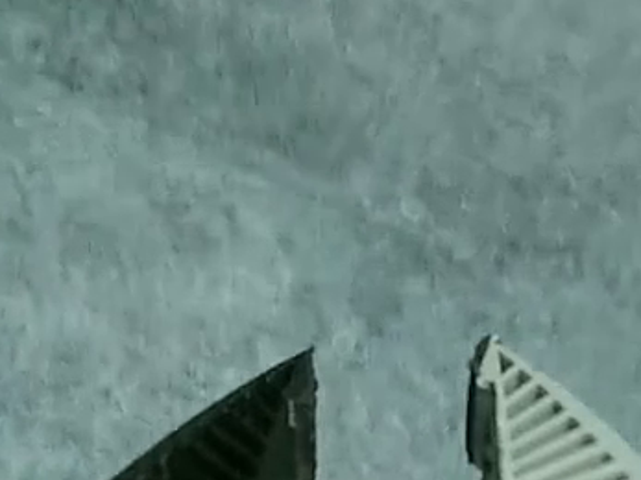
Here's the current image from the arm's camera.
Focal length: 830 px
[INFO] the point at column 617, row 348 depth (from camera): 7.3 in
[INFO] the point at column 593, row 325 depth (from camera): 7.3 in
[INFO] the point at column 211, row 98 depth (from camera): 7.4 in
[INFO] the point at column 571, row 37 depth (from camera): 7.1 in
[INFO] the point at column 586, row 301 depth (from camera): 7.3 in
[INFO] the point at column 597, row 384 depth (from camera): 7.3 in
